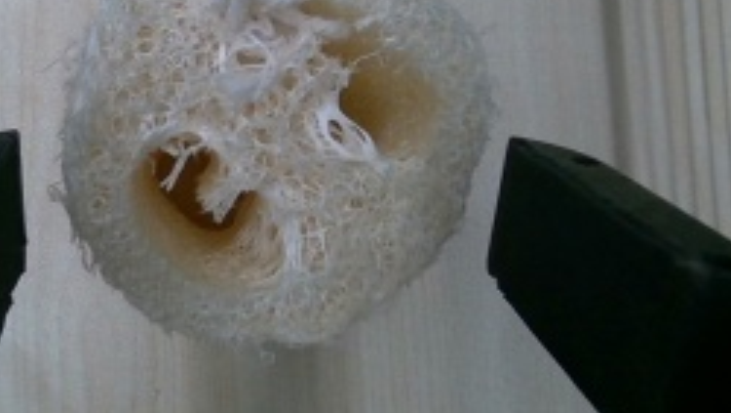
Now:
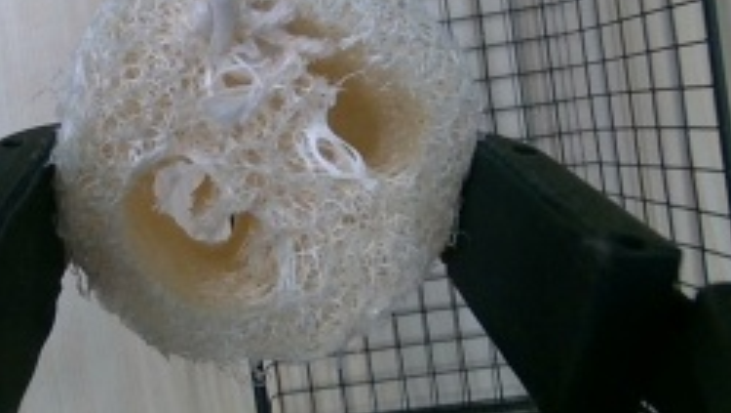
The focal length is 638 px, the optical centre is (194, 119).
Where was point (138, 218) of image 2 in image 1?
moved
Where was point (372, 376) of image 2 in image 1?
out of view
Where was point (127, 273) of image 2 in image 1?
moved
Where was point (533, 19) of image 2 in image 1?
out of view
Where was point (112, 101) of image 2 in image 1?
moved
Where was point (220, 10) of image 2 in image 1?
moved
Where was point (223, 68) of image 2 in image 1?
moved
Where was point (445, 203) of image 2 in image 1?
on the gripper
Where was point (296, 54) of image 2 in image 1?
moved
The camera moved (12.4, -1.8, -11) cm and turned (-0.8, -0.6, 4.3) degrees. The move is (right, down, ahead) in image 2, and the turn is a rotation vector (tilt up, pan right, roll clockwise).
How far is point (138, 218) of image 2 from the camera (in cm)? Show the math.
In image 1: it moved, so can't triangulate
Depth by eye ≈ 7.9 cm
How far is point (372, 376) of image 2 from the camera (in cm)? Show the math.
In image 1: out of view, so can't triangulate
Depth by eye ≈ 26.4 cm
